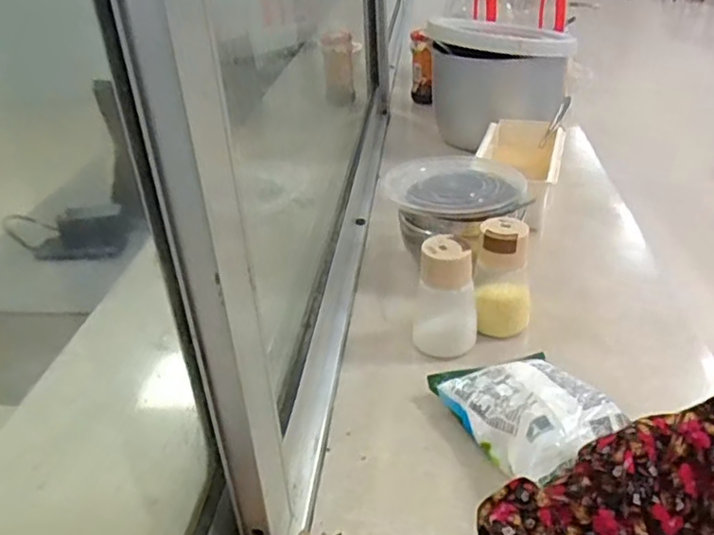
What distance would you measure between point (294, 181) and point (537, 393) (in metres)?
0.638

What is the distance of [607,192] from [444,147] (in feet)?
0.911

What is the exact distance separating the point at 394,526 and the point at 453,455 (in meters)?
0.080

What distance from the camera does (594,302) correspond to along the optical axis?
0.679 m

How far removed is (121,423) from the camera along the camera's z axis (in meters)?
0.550

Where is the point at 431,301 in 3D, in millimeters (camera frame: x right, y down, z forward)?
(79, 35, 668)

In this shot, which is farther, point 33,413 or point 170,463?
point 33,413

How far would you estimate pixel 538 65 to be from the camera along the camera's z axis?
970 millimetres

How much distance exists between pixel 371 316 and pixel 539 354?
0.186m

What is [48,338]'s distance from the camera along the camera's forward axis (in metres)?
1.205

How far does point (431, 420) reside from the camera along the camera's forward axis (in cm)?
54.8

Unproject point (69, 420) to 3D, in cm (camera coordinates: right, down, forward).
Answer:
(-24.4, 13.0, 55.8)

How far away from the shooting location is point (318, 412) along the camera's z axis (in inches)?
21.47

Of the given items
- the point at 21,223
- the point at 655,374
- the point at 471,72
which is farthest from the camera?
the point at 21,223

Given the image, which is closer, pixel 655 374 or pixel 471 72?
pixel 655 374

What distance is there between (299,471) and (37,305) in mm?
926

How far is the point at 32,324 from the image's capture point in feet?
3.864

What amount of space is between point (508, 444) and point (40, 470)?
371 mm

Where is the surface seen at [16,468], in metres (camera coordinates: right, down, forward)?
(-0.272, 0.161, 0.528)

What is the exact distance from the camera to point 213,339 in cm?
31.9

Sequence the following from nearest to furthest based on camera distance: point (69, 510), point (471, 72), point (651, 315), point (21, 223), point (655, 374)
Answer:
point (69, 510) → point (655, 374) → point (651, 315) → point (471, 72) → point (21, 223)

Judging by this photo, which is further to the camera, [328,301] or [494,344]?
[328,301]

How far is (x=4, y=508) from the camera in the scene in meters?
0.503
